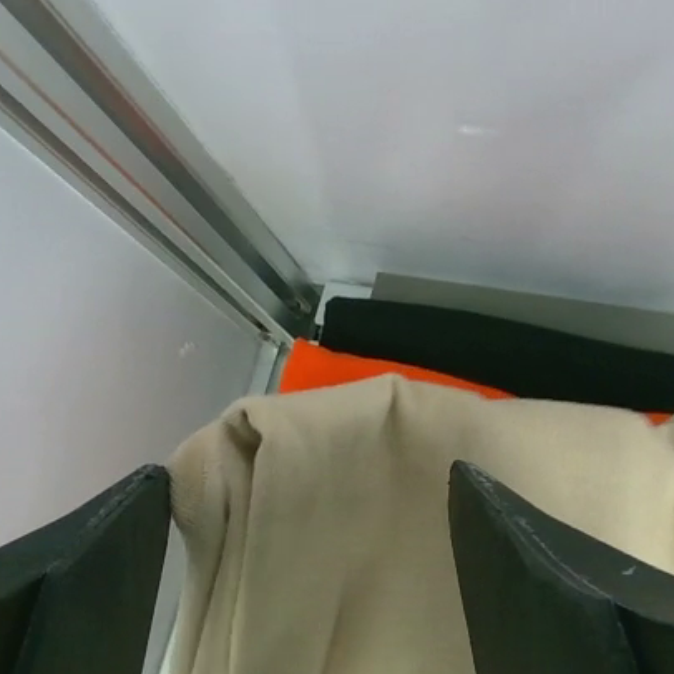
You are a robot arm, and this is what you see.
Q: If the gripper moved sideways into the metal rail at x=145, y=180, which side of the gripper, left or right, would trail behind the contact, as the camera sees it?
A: Right.
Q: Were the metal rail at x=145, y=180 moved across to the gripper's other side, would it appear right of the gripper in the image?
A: Yes.
